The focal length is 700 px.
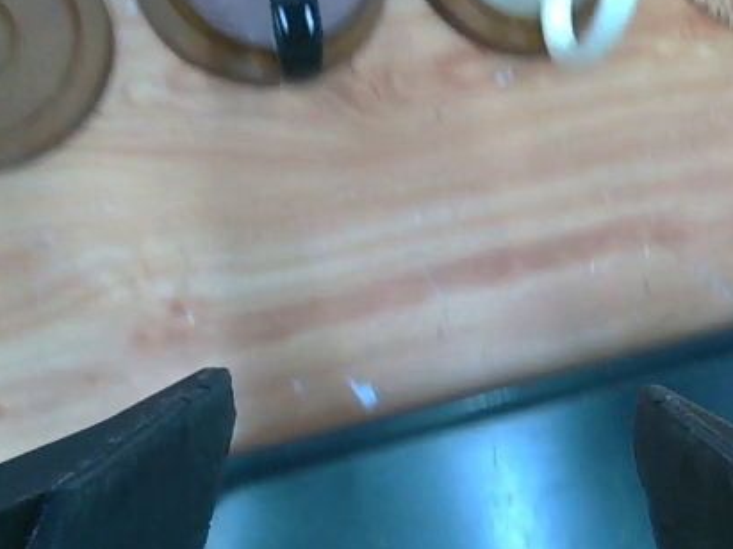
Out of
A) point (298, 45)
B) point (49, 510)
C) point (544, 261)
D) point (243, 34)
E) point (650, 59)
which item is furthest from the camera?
point (650, 59)

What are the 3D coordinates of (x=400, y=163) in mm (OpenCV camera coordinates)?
(16, -49, 312)

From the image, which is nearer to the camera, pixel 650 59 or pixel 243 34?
pixel 243 34

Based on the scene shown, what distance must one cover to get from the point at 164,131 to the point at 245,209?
46 mm

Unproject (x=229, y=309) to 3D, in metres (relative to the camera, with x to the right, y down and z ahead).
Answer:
(-0.056, 0.015, 0.295)

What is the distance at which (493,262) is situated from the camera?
311 mm

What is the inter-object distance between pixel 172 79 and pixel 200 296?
0.09 meters

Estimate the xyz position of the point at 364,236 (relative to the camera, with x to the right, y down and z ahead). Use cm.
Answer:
(0.0, -1.6, 30.6)

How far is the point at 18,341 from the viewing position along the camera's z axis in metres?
0.28

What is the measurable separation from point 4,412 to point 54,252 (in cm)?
6.5

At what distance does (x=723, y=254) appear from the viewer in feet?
1.06

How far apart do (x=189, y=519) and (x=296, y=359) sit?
0.550ft

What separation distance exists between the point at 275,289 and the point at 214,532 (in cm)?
10.1

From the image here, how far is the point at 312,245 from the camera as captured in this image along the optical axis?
0.993ft

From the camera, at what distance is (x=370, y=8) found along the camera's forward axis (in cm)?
31.0

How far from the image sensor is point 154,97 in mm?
304

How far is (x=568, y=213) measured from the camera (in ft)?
1.04

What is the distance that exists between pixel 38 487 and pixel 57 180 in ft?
0.77

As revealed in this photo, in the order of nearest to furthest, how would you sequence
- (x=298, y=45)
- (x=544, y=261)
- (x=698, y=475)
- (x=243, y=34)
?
(x=698, y=475)
(x=298, y=45)
(x=243, y=34)
(x=544, y=261)

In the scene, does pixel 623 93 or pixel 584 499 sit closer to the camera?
pixel 584 499

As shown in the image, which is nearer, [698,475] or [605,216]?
[698,475]

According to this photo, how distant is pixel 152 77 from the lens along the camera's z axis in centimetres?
30.6

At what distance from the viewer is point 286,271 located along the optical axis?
30.0 cm
